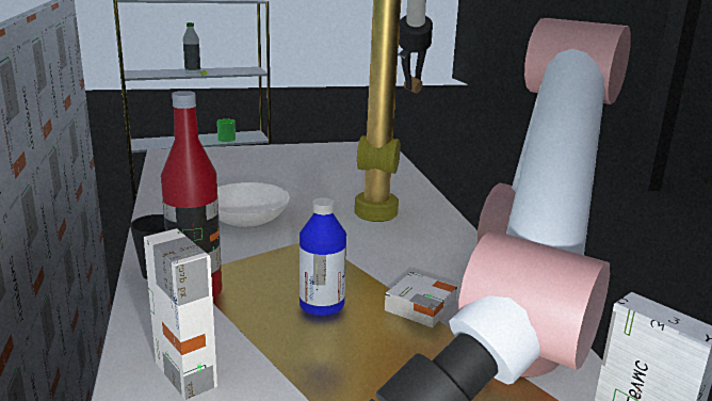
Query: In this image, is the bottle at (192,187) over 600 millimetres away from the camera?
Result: Yep
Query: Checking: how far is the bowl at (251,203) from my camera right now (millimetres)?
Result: 1257 millimetres, roughly.
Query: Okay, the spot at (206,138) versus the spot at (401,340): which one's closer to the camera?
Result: Going with the spot at (401,340).
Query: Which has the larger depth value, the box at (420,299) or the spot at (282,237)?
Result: The spot at (282,237), by depth.
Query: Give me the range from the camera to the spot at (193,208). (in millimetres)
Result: I'd say 876 millimetres.
